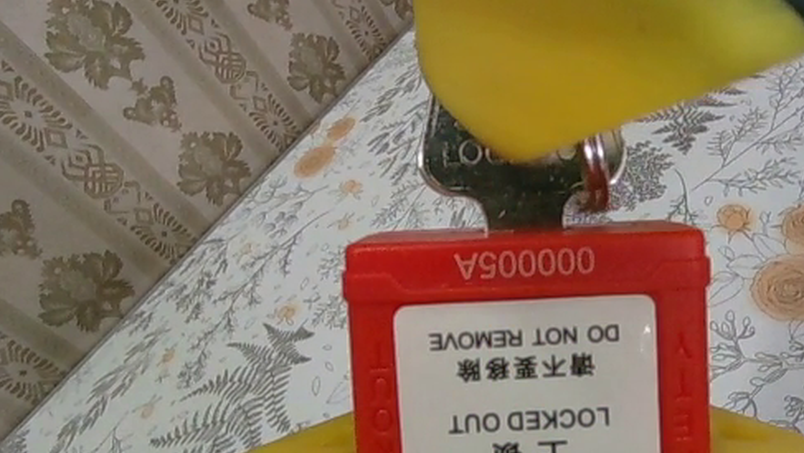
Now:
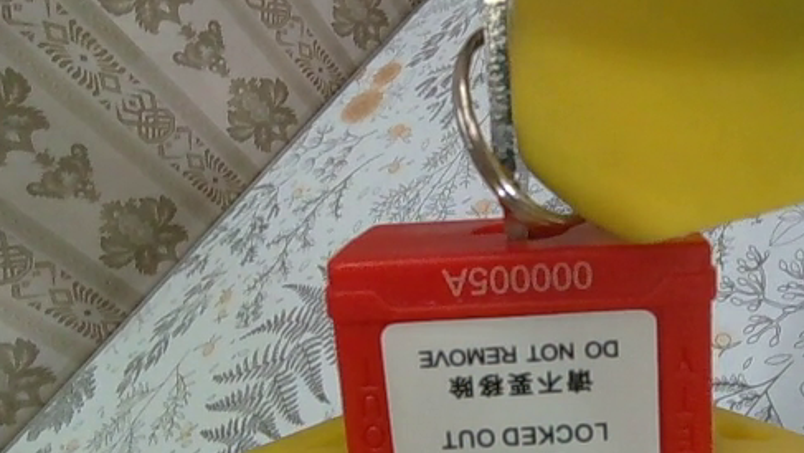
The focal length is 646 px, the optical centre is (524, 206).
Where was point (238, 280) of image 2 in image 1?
[182, 338]
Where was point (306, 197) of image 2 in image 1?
[255, 253]
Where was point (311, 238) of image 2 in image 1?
[258, 295]
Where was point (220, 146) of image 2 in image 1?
[170, 200]
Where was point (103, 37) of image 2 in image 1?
[50, 93]
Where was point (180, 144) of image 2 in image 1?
[128, 199]
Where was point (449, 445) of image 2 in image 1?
moved
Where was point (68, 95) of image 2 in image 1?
[11, 151]
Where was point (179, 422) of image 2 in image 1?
out of view
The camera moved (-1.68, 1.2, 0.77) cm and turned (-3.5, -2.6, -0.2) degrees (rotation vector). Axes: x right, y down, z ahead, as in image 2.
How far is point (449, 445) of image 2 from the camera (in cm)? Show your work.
Same point in image 1: it moved, so can't triangulate
Depth ≈ 6.4 cm
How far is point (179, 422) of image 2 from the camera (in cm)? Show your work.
Same point in image 1: out of view, so can't triangulate
Depth ≈ 39.9 cm
